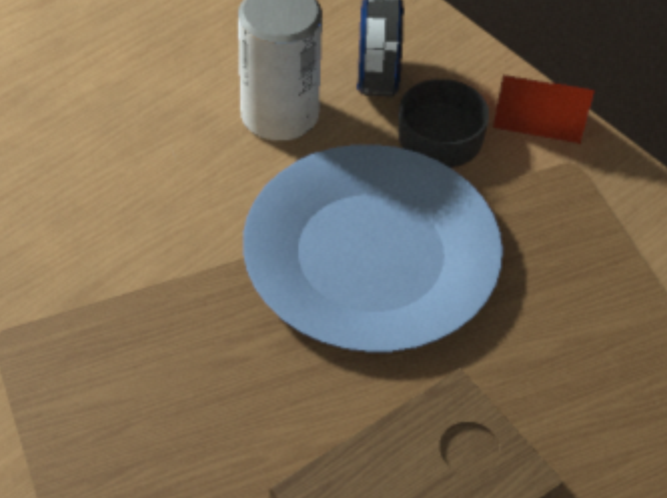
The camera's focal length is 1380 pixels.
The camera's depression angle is 53°.
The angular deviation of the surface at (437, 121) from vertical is 90°.
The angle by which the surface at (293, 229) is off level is 20°.
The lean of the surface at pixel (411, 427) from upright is 90°.
